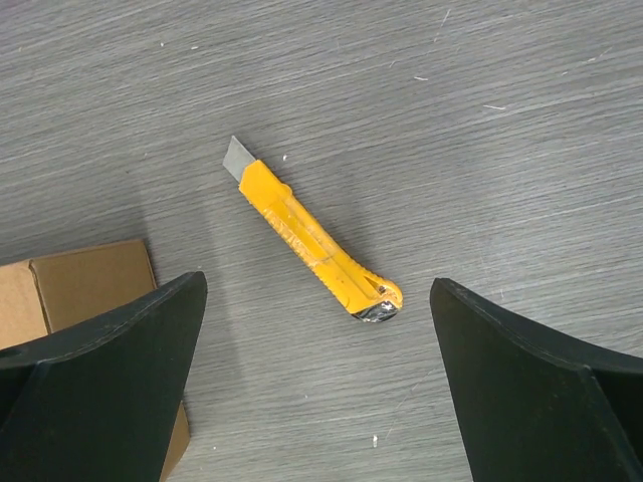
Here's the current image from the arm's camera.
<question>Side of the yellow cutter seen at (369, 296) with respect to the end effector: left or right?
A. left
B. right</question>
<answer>B. right</answer>
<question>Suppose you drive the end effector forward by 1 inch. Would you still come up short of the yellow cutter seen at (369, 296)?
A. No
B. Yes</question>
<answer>B. Yes</answer>
